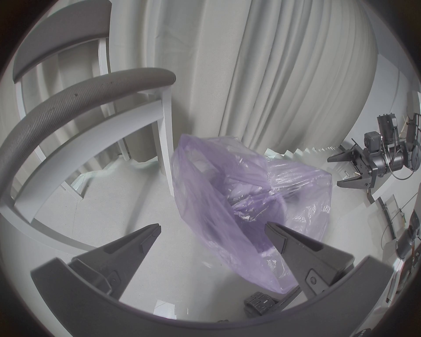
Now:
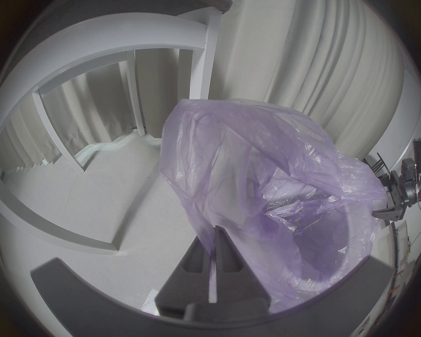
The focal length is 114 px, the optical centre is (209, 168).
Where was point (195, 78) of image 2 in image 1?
[162, 134]
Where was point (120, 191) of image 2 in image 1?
[118, 211]
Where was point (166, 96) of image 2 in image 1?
[143, 130]
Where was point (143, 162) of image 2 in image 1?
[132, 185]
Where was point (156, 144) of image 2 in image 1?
[141, 167]
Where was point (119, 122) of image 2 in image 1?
[106, 152]
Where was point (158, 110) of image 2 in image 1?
[139, 141]
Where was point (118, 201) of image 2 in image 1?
[118, 219]
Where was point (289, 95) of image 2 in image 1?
[244, 117]
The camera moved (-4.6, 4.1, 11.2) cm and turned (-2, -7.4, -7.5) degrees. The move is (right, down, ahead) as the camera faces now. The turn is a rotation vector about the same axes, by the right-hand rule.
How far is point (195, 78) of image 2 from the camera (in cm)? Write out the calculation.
Match in image 1: (162, 134)
Lens distortion: too large to triangulate
Estimated depth ≈ 15.3 cm
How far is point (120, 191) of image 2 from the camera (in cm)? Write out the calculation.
Match in image 1: (118, 211)
Lens distortion: too large to triangulate
Estimated depth ≈ 31.6 cm
